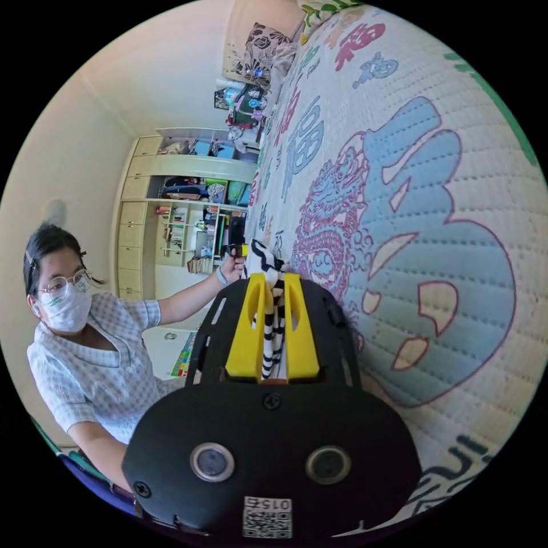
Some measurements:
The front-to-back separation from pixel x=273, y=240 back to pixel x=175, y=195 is 161 cm.
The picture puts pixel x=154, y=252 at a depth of 227 cm.
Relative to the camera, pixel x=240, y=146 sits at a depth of 142 cm.
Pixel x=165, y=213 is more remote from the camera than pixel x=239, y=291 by 204 cm.
